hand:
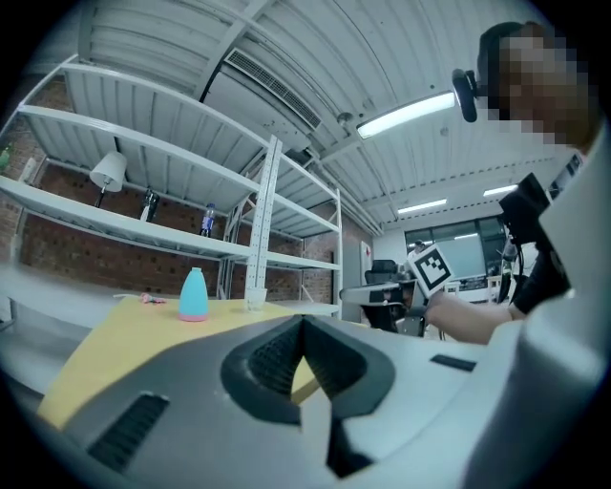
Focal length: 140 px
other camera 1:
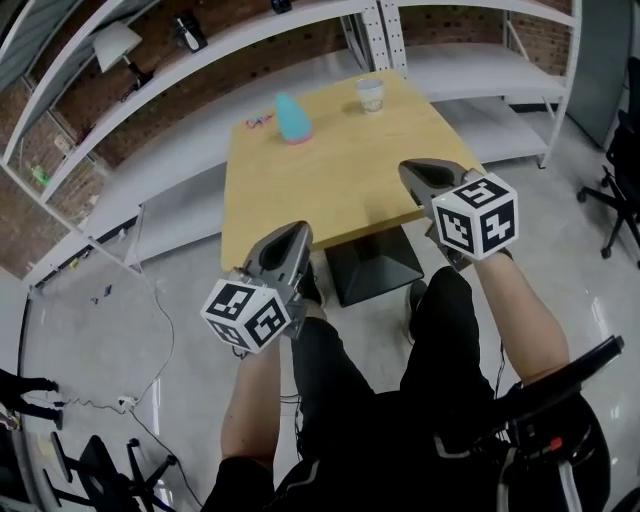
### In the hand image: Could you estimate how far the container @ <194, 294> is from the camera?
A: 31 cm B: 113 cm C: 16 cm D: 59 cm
A

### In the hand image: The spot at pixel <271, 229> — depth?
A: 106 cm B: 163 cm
B

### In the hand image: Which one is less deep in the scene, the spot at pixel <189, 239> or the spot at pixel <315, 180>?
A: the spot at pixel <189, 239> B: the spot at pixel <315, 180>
A

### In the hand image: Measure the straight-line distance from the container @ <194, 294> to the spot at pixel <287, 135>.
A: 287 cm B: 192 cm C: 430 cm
B

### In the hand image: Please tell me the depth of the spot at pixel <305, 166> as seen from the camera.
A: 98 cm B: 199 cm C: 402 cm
B

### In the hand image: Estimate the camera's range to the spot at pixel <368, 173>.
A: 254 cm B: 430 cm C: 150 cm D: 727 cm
A

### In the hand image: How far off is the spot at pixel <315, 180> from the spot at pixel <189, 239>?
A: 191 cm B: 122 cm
B

